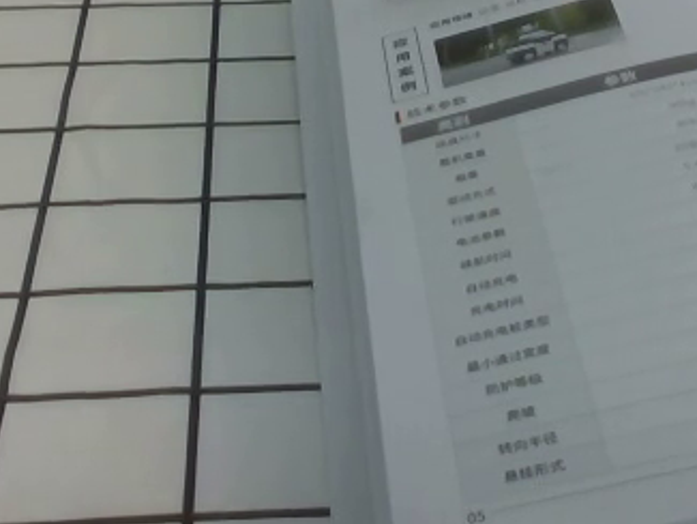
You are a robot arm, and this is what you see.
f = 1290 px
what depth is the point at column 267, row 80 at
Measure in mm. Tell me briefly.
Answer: The point at column 267, row 80 is at a depth of 452mm.
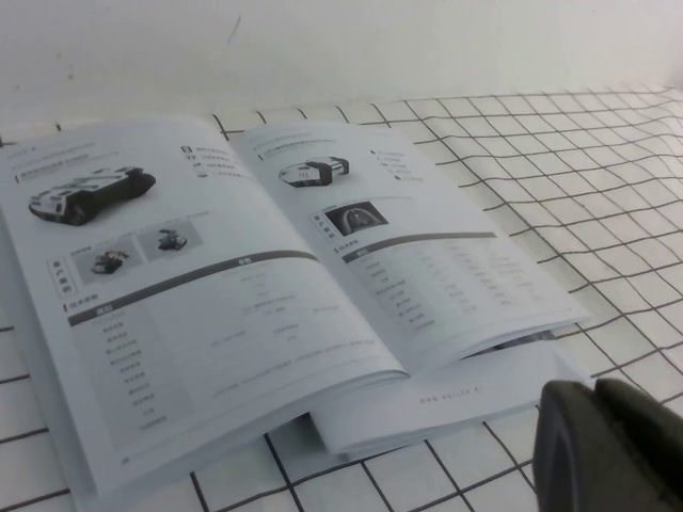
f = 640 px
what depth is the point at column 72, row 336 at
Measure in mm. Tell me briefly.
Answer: The point at column 72, row 336 is at a depth of 389mm.
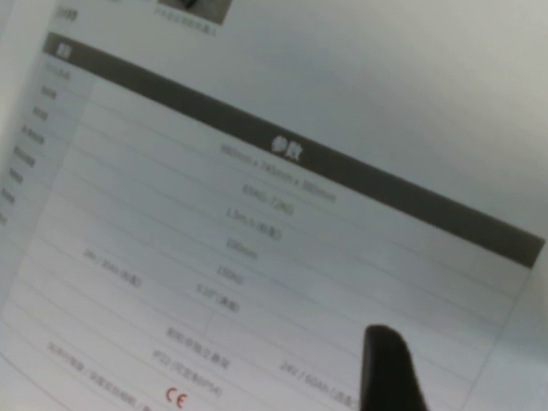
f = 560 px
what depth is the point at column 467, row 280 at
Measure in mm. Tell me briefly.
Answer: The point at column 467, row 280 is at a depth of 150mm.
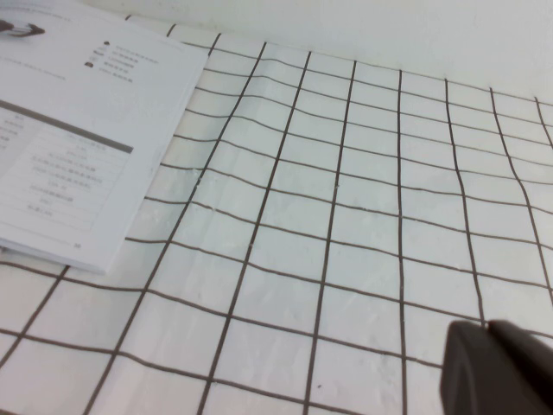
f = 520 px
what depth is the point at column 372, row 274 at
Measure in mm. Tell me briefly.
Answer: The point at column 372, row 274 is at a depth of 334mm.
